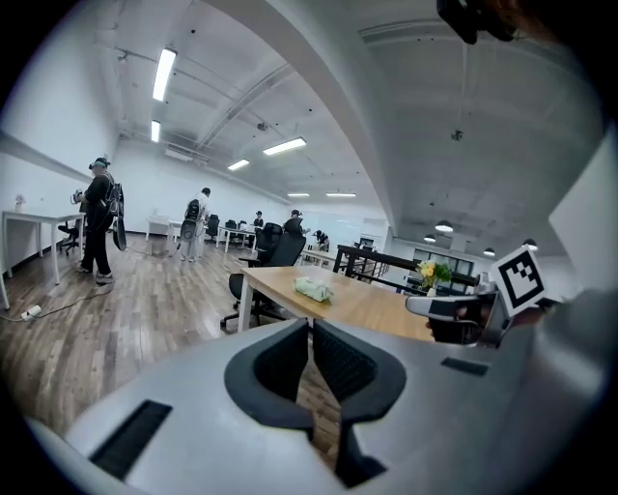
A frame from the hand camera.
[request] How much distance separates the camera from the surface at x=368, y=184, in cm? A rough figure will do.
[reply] 528 cm
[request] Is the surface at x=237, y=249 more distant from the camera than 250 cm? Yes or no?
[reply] Yes
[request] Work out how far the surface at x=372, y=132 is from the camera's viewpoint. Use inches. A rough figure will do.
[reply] 54 in
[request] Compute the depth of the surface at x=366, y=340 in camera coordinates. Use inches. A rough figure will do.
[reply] 3 in
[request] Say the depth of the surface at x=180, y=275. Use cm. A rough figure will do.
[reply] 195 cm
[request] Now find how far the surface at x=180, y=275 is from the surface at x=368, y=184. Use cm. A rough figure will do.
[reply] 634 cm
